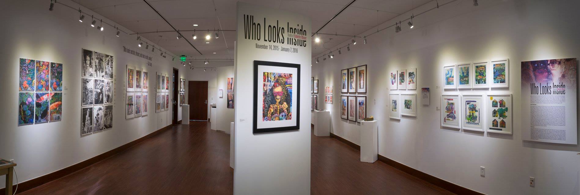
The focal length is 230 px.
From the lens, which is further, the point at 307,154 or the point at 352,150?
the point at 352,150

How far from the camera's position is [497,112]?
11.4ft

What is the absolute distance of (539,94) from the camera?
3.09m

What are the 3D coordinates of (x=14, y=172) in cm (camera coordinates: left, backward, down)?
(446, -371, 121)

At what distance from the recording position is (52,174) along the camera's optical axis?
4316 mm

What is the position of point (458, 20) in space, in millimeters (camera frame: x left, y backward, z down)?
(-2915, -3969, -1323)

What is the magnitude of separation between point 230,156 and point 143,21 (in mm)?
4198

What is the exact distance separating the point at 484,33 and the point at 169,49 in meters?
10.3

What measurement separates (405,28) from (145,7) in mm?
5688

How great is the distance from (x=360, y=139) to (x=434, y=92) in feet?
6.80

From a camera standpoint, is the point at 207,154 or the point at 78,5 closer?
the point at 78,5

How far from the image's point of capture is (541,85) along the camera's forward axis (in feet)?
10.1

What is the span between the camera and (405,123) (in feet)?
16.8

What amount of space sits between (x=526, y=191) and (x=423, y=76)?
92.6 inches

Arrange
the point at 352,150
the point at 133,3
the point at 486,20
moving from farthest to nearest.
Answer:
the point at 352,150 > the point at 133,3 > the point at 486,20

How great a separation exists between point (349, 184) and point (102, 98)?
241 inches

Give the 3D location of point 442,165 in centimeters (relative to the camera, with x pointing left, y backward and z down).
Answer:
(-281, -424, 125)

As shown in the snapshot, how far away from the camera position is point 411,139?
4953mm

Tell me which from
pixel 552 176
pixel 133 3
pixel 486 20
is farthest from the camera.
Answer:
pixel 133 3

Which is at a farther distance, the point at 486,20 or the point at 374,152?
the point at 374,152

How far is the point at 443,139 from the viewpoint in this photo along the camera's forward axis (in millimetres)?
4250

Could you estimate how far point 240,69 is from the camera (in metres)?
3.00

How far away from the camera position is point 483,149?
365 cm
